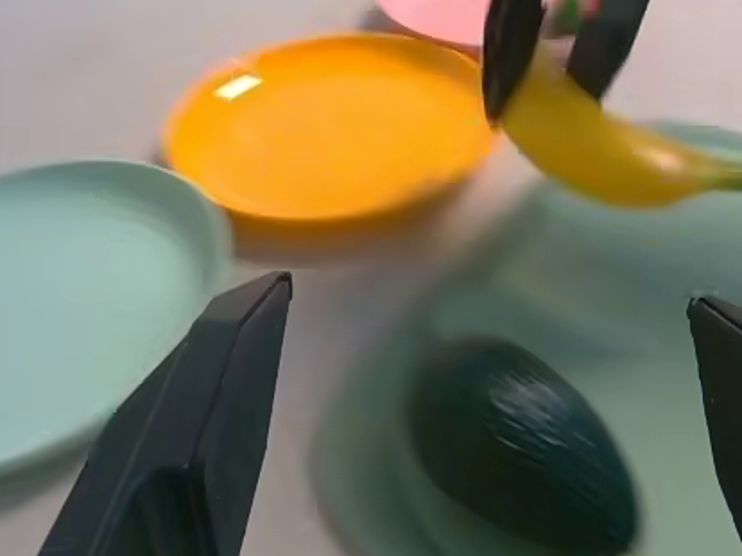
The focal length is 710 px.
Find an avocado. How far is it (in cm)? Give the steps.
Position in the image: (509, 440)
Edges: (415, 375), (638, 524)
Apparent size = sqrt((638 - 415)**2 + (524 - 375)**2) = 268 px
True size ~ 8.4 cm
Depth = focal length * true size / apparent size = 710 * 8.4 / 268 = 22.3 cm
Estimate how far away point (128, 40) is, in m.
0.539
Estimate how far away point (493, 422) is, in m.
0.221
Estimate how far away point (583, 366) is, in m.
0.301
